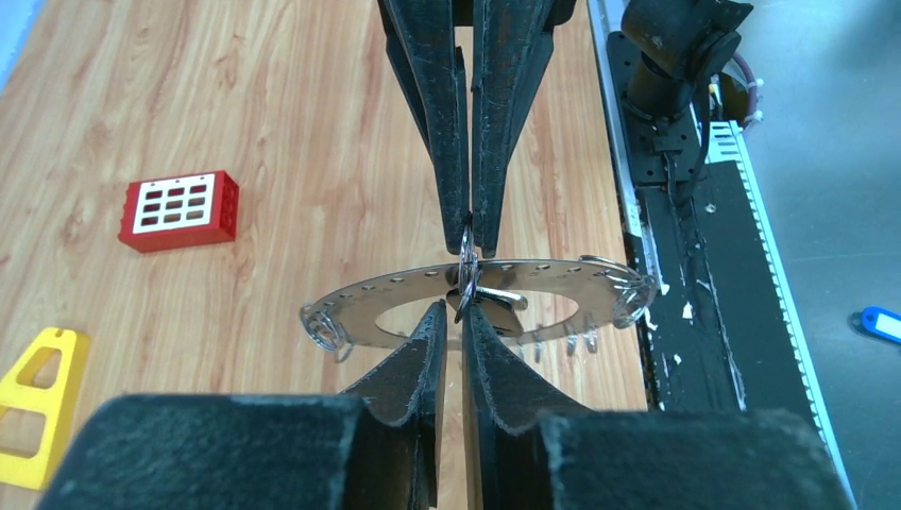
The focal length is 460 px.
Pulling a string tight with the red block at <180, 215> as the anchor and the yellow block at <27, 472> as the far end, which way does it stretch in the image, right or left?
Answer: Left
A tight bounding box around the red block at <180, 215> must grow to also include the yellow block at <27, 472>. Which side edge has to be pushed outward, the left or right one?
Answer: Left
